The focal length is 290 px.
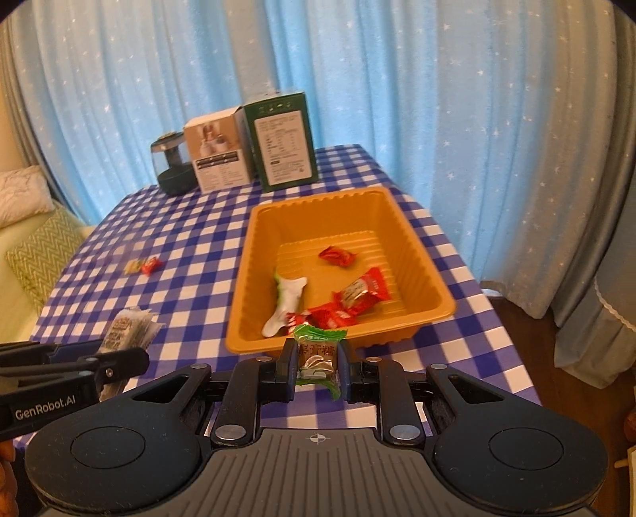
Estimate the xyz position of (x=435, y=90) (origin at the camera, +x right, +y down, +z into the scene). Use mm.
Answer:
(351, -545, 706)

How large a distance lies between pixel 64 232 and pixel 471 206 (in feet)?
5.783

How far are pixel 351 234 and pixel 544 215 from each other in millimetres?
940

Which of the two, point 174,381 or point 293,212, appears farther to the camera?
point 293,212

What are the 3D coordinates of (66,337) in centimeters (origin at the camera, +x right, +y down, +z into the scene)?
(-44.9, 11.0, 38.6)

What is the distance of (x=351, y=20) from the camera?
0.582 m

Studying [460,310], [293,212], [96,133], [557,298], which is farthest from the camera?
[557,298]

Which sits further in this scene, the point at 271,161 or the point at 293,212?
the point at 271,161

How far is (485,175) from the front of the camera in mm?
828

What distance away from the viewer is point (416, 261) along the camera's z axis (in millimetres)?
324

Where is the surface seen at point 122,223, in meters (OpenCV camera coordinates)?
(-0.527, -0.142, 0.678)

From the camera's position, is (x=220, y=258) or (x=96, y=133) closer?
(x=220, y=258)

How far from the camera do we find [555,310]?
41.89 inches

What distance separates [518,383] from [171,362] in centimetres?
40.4

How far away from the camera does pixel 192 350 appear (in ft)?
1.135

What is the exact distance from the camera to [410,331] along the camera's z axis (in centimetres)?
29.6

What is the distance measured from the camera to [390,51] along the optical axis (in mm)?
679

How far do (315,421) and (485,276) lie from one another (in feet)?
4.006

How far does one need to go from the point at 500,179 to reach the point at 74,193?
197.1 cm

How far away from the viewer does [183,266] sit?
48.4cm

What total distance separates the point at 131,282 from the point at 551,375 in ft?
4.809

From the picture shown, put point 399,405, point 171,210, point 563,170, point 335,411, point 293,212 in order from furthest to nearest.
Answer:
point 563,170 → point 171,210 → point 293,212 → point 335,411 → point 399,405

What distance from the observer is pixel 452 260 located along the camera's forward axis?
40.0 centimetres
